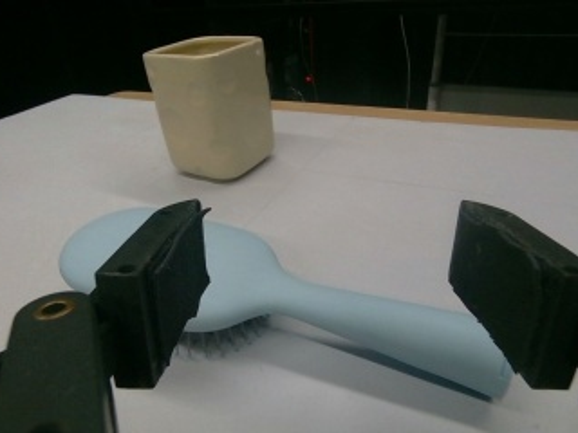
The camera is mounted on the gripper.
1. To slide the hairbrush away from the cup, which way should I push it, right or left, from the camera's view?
right
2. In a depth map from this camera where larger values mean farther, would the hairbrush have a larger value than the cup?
no
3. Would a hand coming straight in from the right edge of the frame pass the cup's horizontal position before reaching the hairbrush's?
no
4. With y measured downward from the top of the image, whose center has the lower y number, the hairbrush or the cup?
the cup
